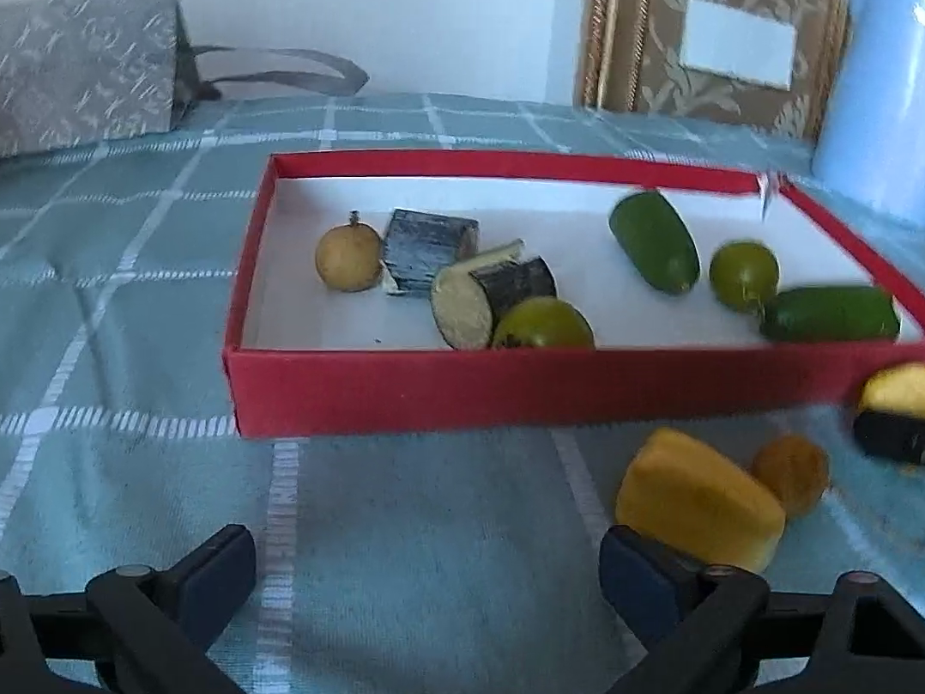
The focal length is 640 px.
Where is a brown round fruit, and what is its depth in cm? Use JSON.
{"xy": [351, 249], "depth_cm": 25.4}
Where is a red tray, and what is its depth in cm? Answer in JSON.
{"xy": [313, 362], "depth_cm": 17.8}
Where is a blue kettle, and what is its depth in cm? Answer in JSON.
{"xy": [890, 148], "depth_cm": 45.0}
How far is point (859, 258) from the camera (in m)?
0.29
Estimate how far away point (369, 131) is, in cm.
47.6
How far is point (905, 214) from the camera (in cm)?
46.4
